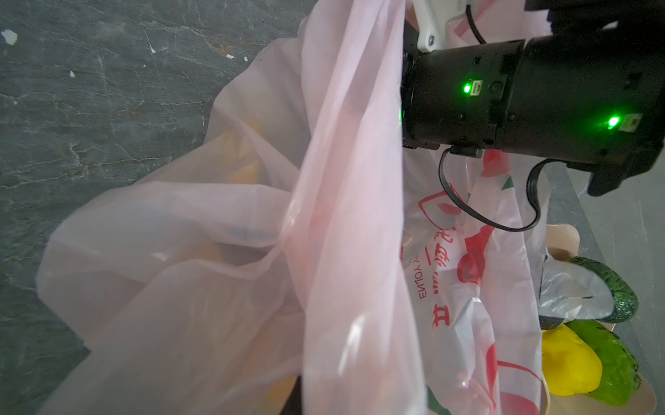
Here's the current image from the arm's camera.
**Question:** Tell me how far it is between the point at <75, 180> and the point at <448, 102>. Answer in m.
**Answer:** Somewhere around 0.215 m.

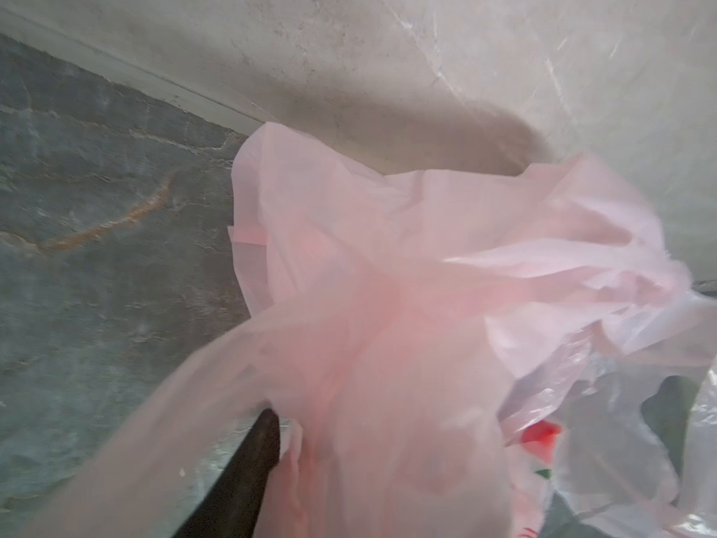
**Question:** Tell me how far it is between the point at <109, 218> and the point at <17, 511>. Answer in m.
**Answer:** Somewhere around 0.144 m.

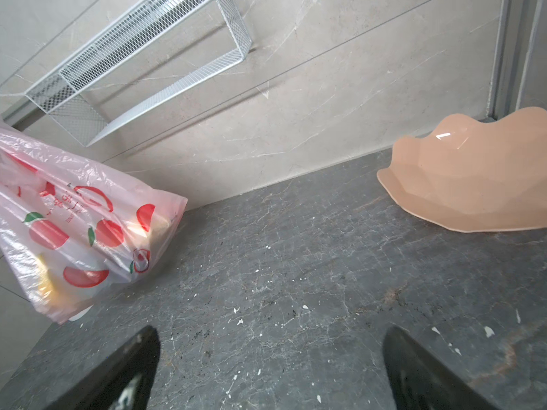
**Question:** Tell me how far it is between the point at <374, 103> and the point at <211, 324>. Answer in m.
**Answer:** Somewhere around 0.534 m.

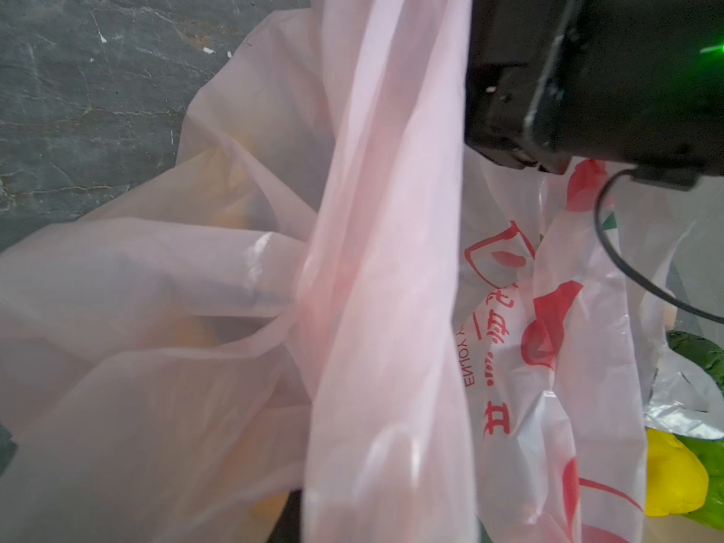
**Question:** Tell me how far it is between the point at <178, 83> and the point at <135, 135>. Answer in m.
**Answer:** Somewhere around 0.046 m.

